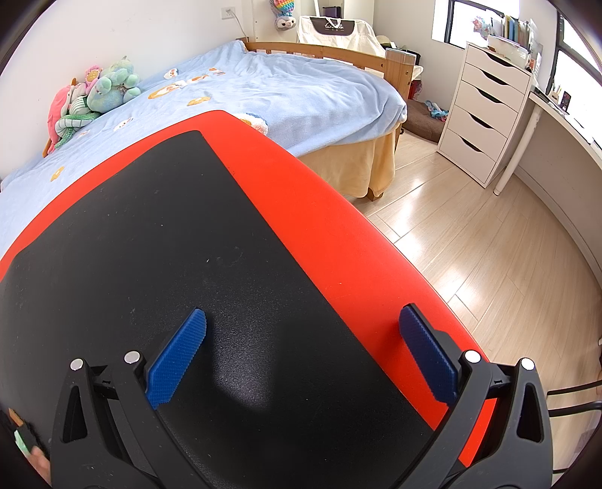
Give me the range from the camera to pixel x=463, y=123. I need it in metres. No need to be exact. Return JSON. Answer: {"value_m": 0.82}
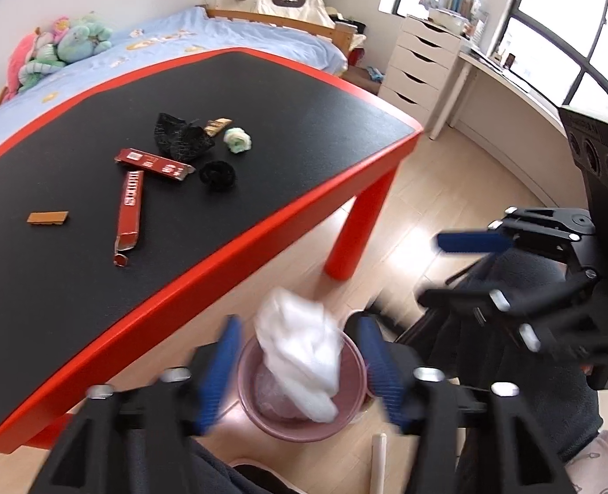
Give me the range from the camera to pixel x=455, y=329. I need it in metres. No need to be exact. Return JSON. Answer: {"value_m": 0.28}
